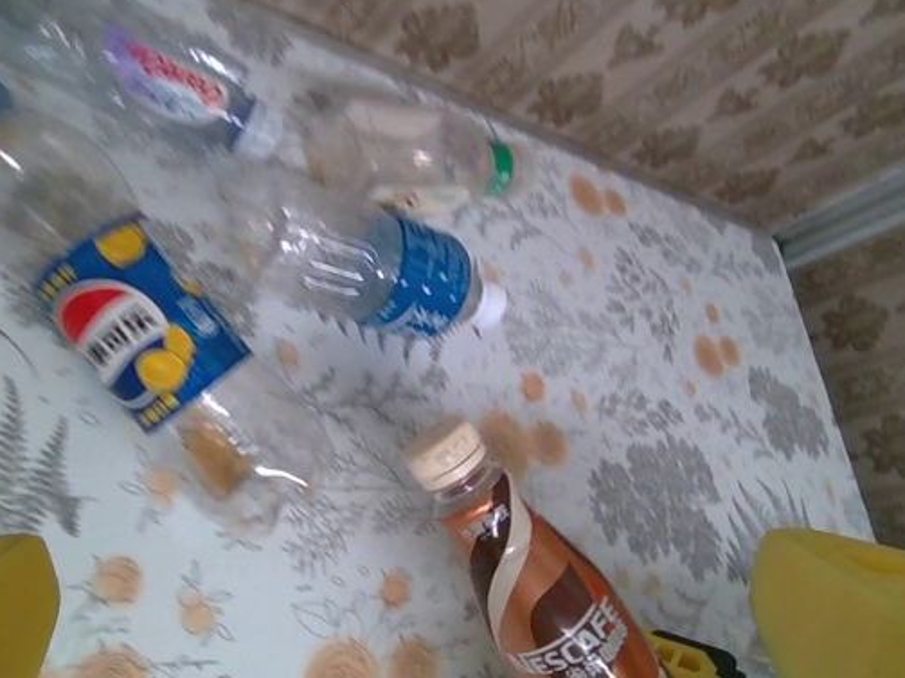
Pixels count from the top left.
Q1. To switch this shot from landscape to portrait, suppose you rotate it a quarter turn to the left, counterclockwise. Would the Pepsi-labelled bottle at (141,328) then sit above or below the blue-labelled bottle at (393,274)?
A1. below

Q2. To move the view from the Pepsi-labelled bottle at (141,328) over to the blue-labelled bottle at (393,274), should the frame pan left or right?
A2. right

